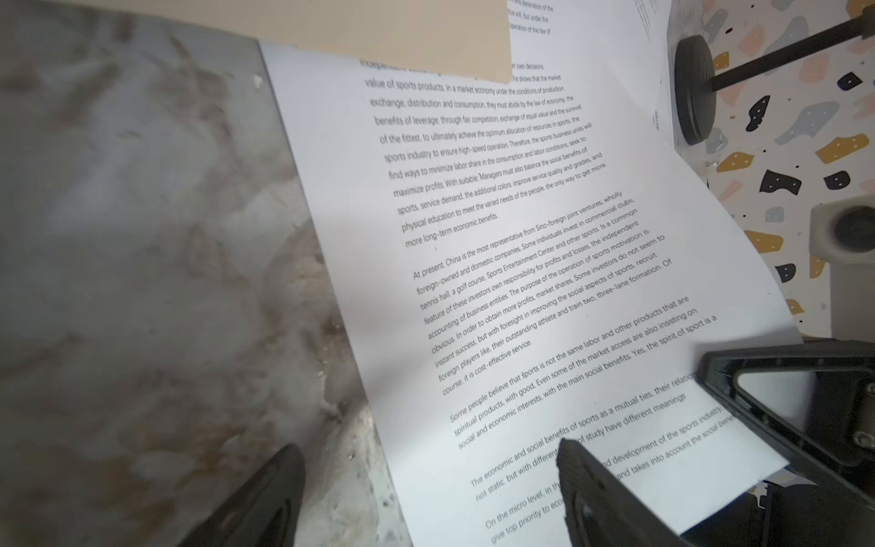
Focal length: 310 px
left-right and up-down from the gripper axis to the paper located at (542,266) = right: 5.9 cm, then up: 2.5 cm
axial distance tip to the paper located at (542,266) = 8.3 cm
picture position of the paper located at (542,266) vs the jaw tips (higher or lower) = higher
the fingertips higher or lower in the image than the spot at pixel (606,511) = higher
